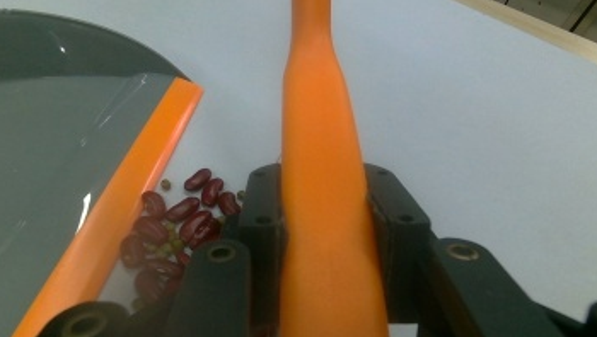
The distance between the lens and the lip at pixel 128,199 is 158 mm.
The picture puts the beans at pixel 195,225 at a depth of 155 mm.
Along the camera's viewing axis, pixel 125,79 is 212 mm out.
Taking depth into account, the beans at pixel 195,225 and the lip at pixel 128,199 are 32 mm apart.
The distance between the lens and pixel 19,307 is 125 mm.
Pixel 589,227 lies at roughly 190 mm from the camera.
Between pixel 147,48 and pixel 589,227, the distance is 267 mm.
By my estimate, pixel 229,119 is 202 mm from the camera.
